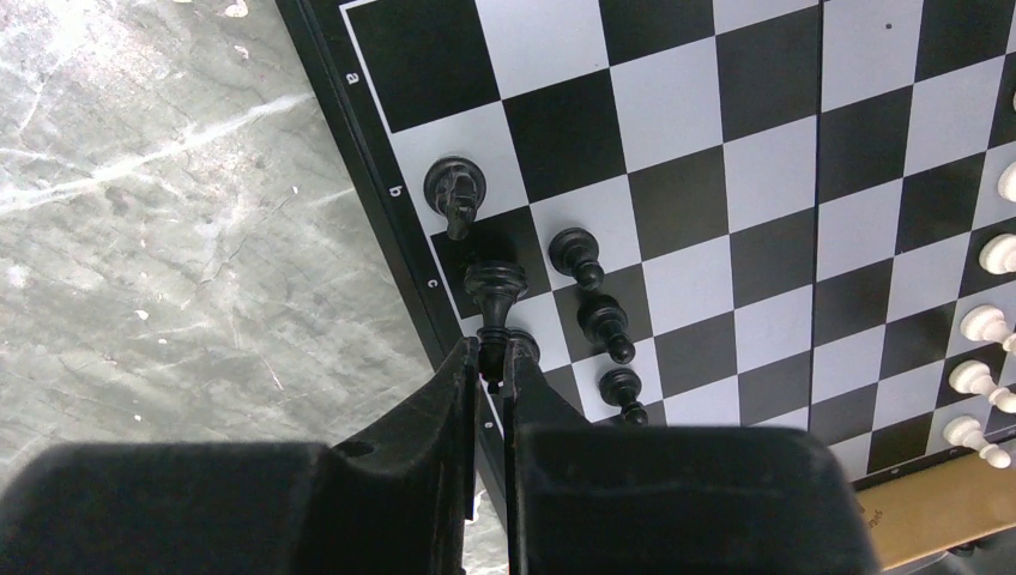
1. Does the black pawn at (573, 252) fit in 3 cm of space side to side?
yes
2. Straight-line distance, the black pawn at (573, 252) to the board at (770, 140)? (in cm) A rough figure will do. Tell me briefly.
7 cm or so.
